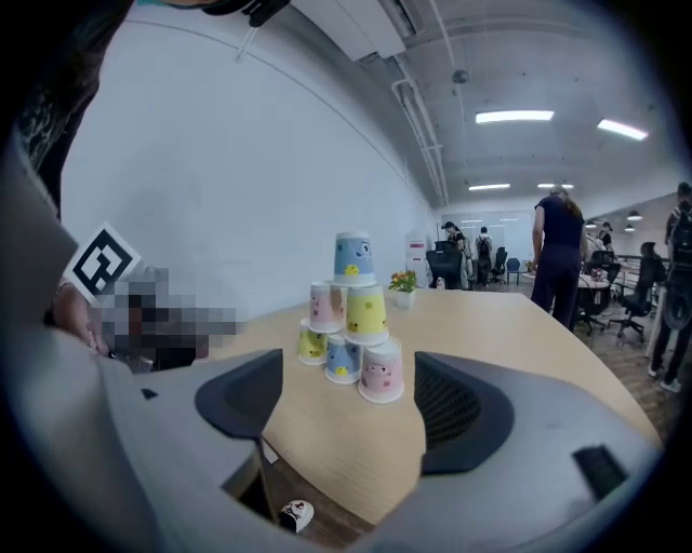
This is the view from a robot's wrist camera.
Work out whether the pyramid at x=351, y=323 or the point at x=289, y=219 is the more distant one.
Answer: the point at x=289, y=219
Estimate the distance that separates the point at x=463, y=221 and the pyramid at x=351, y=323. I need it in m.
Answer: 5.678 m
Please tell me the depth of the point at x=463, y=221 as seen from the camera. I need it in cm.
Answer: 429.2 cm
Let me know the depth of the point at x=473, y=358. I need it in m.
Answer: 0.263 m
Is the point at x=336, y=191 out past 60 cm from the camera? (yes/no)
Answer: yes
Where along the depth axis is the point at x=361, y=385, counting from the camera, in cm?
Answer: 22.6 cm
